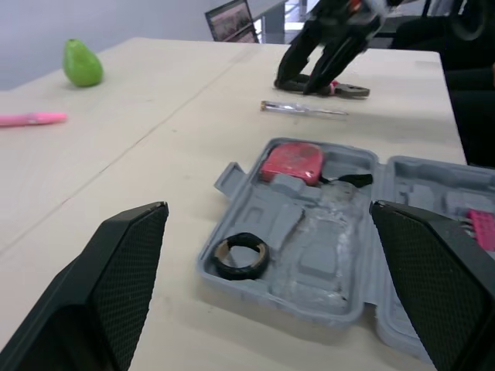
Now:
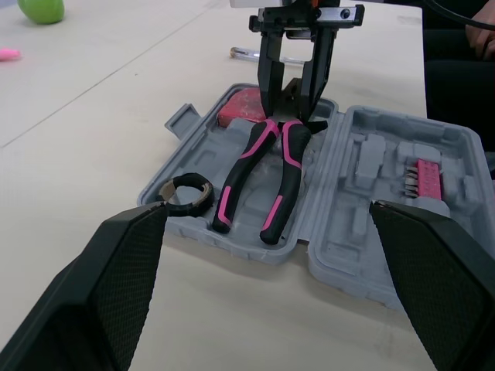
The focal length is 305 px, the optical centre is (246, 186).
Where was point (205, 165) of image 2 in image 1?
[254, 222]
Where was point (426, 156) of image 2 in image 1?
[477, 206]
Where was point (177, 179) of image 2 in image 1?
[231, 239]
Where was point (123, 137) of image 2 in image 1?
[169, 195]
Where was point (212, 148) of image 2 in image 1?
[259, 205]
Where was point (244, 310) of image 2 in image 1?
out of view
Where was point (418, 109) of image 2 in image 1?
[456, 156]
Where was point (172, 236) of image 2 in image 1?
[231, 299]
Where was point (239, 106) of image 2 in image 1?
[281, 161]
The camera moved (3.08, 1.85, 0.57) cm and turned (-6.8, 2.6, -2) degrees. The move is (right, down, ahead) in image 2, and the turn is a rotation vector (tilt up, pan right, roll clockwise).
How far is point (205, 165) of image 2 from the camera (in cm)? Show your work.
Same point in image 1: (254, 222)
Lens distortion: small
Without the rotation = (254, 222) rotated by (6.8, -2.6, 2) degrees = (240, 186)
Parallax in x = 240 - 205 = 35 px
Pixels from centre = 240 - 246 = -6 px
Depth = (focal length * move right - pixels from centre * move ahead) / parallax = (305 * 3.08 - (-6) * 0.57) / 35 = (939.4 - (-3.42)) / 35 = 942.82 / 35 = 26.9 cm
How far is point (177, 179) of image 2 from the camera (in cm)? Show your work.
Same point in image 1: (231, 239)
Lens distortion: small
Without the rotation = (231, 239) rotated by (6.8, -2.6, 2) degrees = (216, 202)
Parallax in x = 216 - 177 = 39 px
Pixels from centre = 216 - 246 = -30 px
Depth = (focal length * move right - pixels from centre * move ahead) / parallax = (305 * 3.08 - (-30) * 0.57) / 39 = (939.4 - (-17.1)) / 39 = 956.5 / 39 = 24.5 cm
